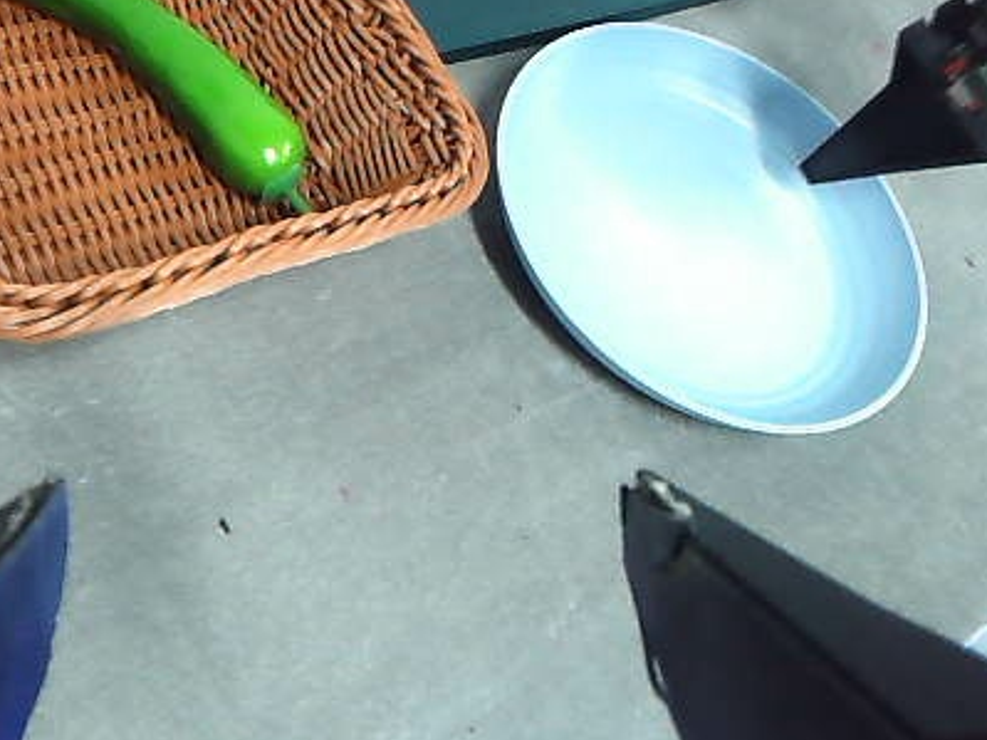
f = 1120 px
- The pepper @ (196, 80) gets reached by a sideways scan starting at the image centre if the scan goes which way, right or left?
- Left.
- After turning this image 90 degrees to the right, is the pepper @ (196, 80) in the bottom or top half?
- Top.
